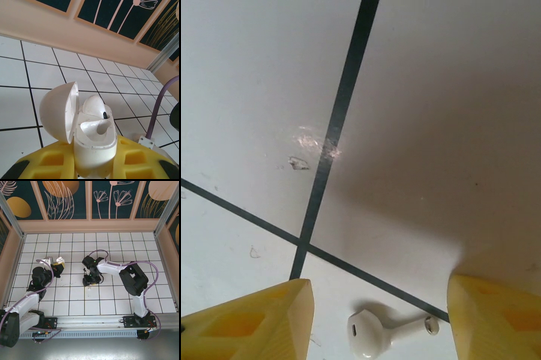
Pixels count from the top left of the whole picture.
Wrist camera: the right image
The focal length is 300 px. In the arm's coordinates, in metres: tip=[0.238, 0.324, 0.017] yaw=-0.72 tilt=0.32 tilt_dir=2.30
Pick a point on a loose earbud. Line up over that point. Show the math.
Loose earbud: pixel (368, 332)
Going straight down, the gripper lands at: (385, 279)
Offset right in the image ≈ -0.006 m
Offset up in the image ≈ -0.022 m
Image right, in the arm's axes = (cos(yaw), sin(yaw)) = (cos(-0.72), sin(-0.72)) = (0.752, -0.659)
Image up, in the arm's axes = (-sin(yaw), cos(yaw)) = (0.659, 0.752)
Move = offset right × image right + offset up × image up = -0.006 × (0.752, -0.659) + (-0.022) × (0.659, 0.752) = (-0.019, -0.013) m
New position = tip + move = (0.238, 0.324) + (-0.019, -0.013) = (0.219, 0.311) m
Distance to move = √((-0.019)² + (-0.013)²) = 0.023 m
Lined up before the move (within 0.02 m)? 0.023 ≥ 0.02, so no
